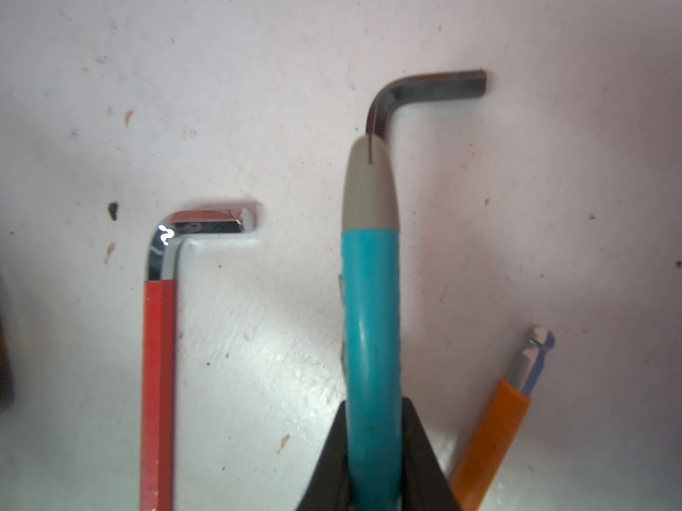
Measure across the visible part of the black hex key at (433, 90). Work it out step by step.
Physical size ≈ 4.7 cm
Edge pixels: (366, 120), (481, 69)
Size in pixels = √((481 − 366)² + (120 − 69)²) = 126 px
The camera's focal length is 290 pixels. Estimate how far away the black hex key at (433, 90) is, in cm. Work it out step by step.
Depth = focal length × physical size / size in pixels = 290 × 4.7 / 126 = 10.8 cm
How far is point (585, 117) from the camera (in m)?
0.106
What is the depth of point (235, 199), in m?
0.132
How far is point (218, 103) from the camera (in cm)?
13.6
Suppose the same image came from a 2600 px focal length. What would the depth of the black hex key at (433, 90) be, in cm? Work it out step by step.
Depth = focal length × physical size / size in pixels = 2600 × 4.7 / 126 = 97.0 cm
